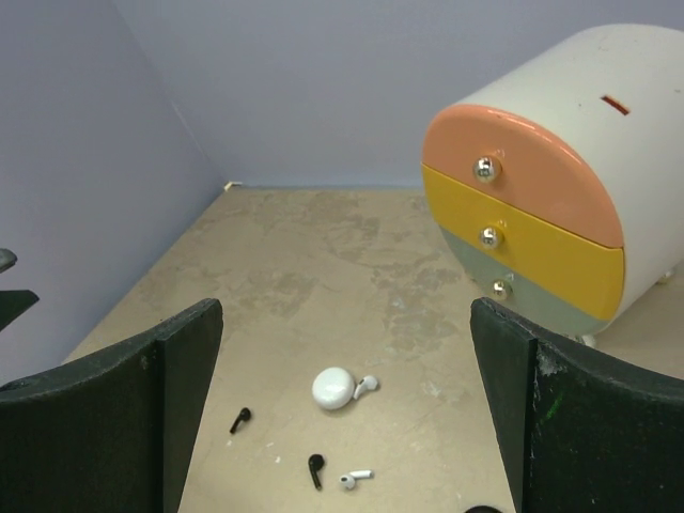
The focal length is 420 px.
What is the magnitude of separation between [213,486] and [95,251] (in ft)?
1.707

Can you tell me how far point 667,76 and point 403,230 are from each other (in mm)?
388

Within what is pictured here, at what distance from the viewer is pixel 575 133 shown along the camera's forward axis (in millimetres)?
284

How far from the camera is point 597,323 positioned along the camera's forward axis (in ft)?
1.132

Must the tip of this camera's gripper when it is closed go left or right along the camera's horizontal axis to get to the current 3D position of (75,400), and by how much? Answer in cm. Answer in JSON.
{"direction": "left", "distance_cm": 4.5}

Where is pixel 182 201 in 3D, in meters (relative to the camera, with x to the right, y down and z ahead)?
(-0.366, -0.133, 0.917)

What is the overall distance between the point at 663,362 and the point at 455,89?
0.415 metres

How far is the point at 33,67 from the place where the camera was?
66.5cm

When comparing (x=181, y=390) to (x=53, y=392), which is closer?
(x=53, y=392)

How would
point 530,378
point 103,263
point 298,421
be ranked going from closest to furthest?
point 530,378 → point 298,421 → point 103,263

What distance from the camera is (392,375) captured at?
47.9 cm

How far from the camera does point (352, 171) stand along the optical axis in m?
0.792

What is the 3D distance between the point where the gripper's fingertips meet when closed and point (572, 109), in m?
0.250

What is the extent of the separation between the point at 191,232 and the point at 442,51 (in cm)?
59.4

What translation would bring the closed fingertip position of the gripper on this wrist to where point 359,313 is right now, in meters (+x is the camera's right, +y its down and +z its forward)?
(0.015, 0.053, 0.412)

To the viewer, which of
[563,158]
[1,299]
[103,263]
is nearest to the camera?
[563,158]

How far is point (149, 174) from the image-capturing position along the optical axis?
2.776 feet

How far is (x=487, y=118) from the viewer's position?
12.71 inches

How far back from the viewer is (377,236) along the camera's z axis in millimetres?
664

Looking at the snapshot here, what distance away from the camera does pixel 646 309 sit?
1.423 ft

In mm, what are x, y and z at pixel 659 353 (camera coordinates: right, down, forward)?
(299, 87, 398)

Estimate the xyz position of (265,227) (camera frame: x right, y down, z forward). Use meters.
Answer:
(-0.157, -0.066, 0.792)

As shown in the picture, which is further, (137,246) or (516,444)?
(137,246)

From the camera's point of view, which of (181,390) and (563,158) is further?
(563,158)

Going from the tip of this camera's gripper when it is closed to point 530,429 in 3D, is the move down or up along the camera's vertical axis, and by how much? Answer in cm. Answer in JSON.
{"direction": "down", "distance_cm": 2.5}

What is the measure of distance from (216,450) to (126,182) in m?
0.568

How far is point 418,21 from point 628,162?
14.53 inches
